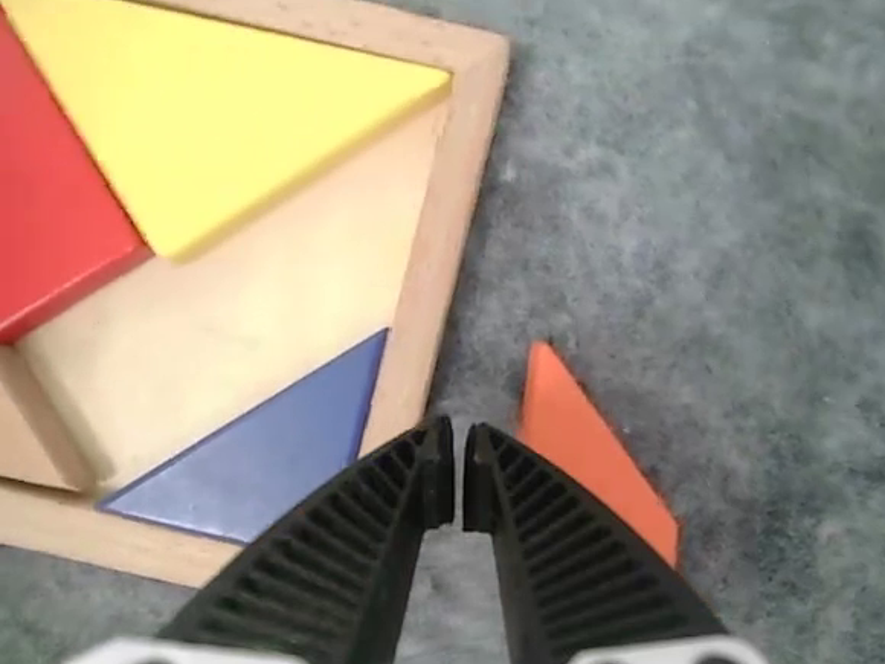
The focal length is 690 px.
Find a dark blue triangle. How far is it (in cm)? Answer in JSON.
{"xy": [225, 490], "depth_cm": 14.0}
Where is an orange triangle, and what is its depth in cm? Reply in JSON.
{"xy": [565, 429], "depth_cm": 14.0}
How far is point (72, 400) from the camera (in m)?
0.148
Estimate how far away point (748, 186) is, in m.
0.152
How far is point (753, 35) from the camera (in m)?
0.153
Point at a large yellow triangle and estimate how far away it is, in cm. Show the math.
Pixel: (205, 116)
Endpoints: (175, 257), (225, 23)
Size in the image = sqrt((225 - 175)^2 + (257 - 23)^2) = 239 px
Actual size: about 4.9 cm
Distance from the camera = focal length * actual size / size in the image = 690 * 4.9 / 239 = 14.1 cm
